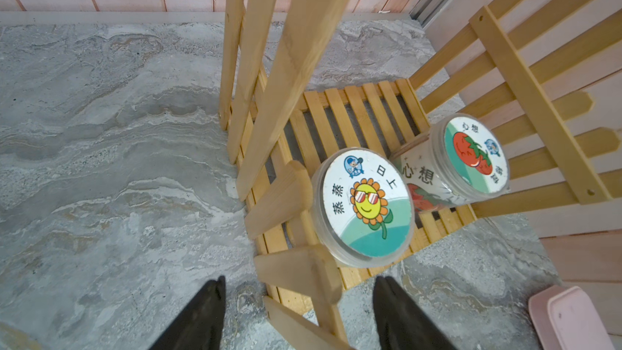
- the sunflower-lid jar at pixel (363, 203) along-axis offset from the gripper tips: 3.1 in
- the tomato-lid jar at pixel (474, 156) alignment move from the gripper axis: 6.5 in right; 1.0 in down
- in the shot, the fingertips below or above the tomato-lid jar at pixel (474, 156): below
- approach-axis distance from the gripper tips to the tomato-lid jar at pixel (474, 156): 5.5 in
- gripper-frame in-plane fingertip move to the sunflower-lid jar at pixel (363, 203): 1.8 in right; 1.1 in down
